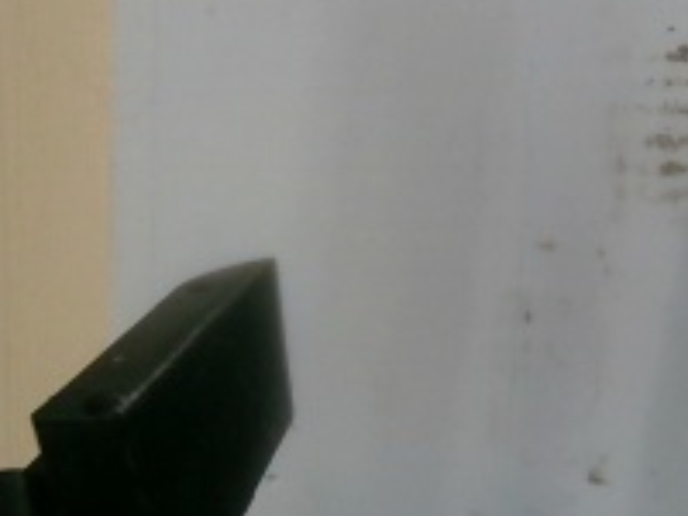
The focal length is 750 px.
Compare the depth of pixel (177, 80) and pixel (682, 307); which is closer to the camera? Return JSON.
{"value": "pixel (682, 307)"}
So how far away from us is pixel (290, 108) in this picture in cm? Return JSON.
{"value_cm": 35.0}
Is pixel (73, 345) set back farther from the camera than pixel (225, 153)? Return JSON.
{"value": true}
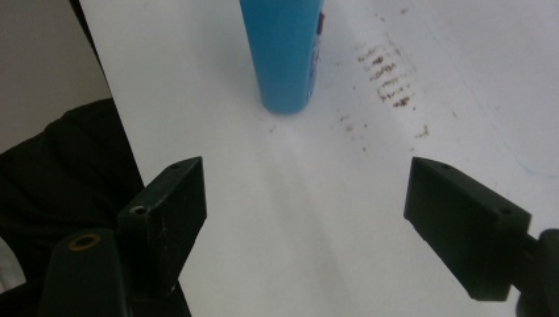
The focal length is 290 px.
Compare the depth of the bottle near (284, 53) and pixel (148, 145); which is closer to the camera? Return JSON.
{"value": "bottle near (284, 53)"}
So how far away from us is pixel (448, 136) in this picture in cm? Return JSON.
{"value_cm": 24.9}
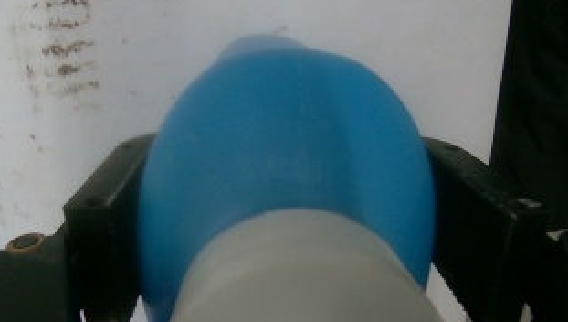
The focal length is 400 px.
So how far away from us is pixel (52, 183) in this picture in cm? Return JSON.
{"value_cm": 22.2}
